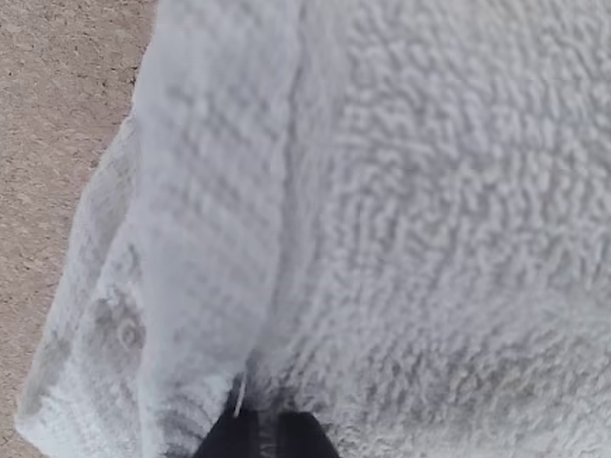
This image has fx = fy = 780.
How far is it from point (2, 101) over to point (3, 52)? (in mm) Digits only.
9
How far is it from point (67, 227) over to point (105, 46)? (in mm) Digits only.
34
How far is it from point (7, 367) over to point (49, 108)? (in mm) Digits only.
54
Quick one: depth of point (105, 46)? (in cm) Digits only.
12.7
